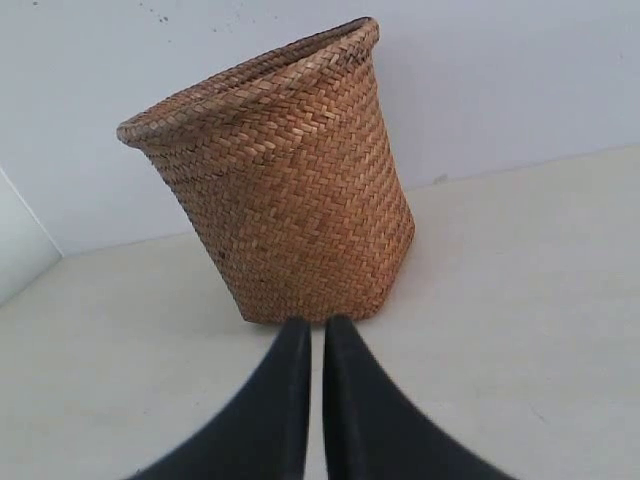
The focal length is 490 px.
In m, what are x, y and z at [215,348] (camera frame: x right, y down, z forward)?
(-0.108, 0.135, 0.517)

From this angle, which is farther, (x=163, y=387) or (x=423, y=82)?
(x=423, y=82)

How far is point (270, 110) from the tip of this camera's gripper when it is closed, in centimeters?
27.3

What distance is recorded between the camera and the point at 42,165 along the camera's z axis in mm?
925

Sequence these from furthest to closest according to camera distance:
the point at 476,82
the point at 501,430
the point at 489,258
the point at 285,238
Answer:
the point at 476,82 > the point at 489,258 > the point at 285,238 > the point at 501,430

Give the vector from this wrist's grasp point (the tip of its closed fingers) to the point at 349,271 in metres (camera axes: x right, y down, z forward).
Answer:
(0.028, 0.014, 0.309)

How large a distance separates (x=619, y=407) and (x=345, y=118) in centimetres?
26.9

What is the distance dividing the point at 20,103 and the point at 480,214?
0.781m

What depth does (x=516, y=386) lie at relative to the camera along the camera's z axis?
32.6 cm

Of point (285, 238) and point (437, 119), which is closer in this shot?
point (285, 238)

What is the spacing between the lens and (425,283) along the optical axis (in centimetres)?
46.4

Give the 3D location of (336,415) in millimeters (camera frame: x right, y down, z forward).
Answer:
(3, 33, 83)

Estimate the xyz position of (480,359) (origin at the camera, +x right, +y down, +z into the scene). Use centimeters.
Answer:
(11.7, 10.1, 35.8)

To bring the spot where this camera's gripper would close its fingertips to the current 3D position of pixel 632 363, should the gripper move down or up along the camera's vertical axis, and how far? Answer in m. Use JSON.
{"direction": "down", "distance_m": 0.057}

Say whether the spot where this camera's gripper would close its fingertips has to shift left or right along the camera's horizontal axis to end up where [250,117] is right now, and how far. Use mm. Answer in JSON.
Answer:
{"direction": "left", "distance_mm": 50}

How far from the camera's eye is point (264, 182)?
1.287 feet

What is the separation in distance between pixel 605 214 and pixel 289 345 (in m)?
0.435

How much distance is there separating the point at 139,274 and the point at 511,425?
64.9cm

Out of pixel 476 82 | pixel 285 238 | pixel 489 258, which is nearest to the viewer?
pixel 285 238

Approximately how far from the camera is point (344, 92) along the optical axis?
0.395 m

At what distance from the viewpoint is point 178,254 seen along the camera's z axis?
809 millimetres

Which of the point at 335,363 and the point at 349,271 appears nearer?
the point at 335,363

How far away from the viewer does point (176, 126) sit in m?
0.374

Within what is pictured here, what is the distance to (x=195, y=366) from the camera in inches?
19.77

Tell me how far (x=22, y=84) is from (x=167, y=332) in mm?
529

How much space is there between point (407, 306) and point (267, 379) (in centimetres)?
37.4

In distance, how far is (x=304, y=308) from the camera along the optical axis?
45.4 centimetres
